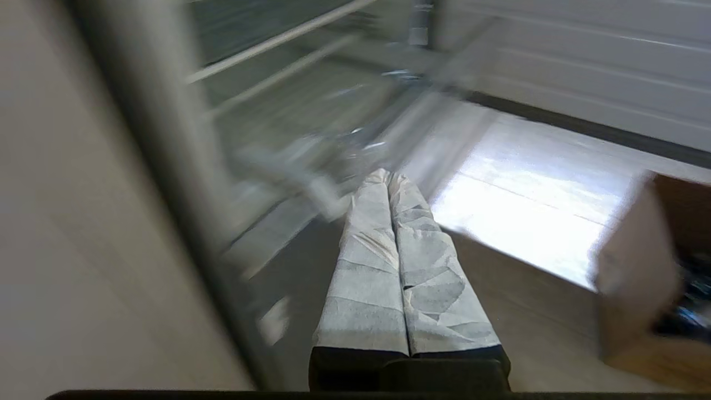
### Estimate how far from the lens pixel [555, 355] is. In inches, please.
44.1 inches

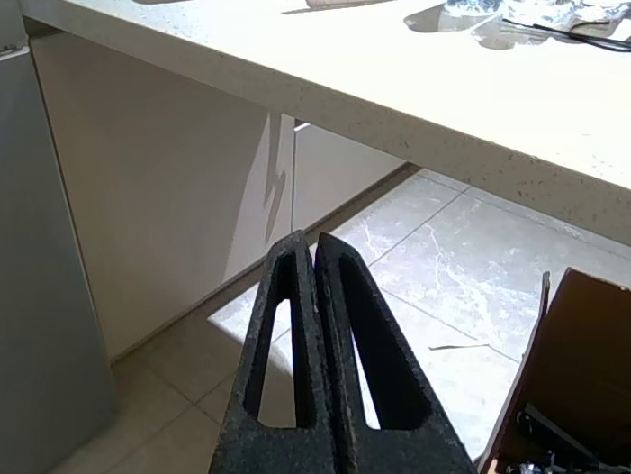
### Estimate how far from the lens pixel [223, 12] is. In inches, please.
24.9 inches

